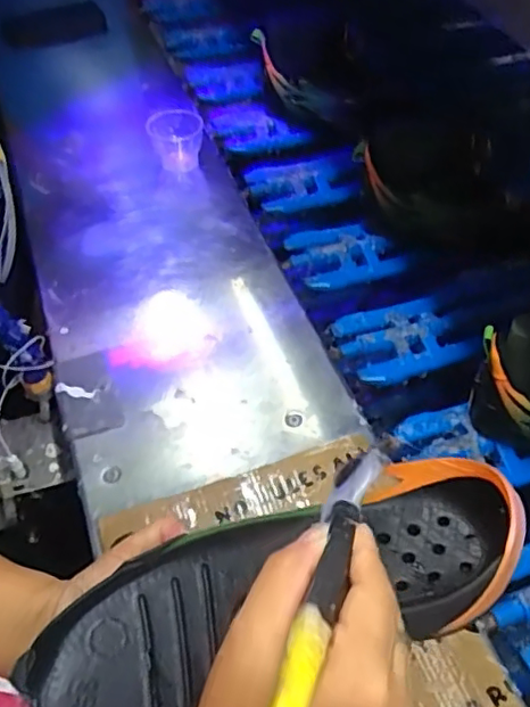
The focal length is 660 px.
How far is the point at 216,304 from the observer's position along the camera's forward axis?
0.67 metres

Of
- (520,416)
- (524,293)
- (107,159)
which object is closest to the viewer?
(520,416)

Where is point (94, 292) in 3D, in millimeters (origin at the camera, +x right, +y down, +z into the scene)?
(-172, -61, 683)

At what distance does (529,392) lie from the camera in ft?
1.73

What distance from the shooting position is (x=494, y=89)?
3.727 feet

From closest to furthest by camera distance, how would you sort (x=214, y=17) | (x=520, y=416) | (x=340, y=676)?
(x=340, y=676)
(x=520, y=416)
(x=214, y=17)

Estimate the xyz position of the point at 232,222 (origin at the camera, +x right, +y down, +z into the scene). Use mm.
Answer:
(-35, -144, 741)

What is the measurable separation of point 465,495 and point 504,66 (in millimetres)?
989

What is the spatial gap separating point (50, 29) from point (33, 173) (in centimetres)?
22.6

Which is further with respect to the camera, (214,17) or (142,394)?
(214,17)

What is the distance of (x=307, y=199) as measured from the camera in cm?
84.3

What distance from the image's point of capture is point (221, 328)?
640 millimetres

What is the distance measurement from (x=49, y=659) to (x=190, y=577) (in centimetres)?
7.8

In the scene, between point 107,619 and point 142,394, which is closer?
point 107,619

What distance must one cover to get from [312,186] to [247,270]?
216mm

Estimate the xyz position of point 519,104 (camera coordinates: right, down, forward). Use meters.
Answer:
(0.430, -0.420, 1.110)

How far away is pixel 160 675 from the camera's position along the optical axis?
1.045 ft

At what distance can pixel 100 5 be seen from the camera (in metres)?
1.09

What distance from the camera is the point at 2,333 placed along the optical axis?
0.54m

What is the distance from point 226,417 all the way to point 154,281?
0.20 meters

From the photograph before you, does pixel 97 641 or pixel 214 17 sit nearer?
pixel 97 641

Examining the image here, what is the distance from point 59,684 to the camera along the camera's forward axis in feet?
1.03

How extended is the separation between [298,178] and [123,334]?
34.8 cm
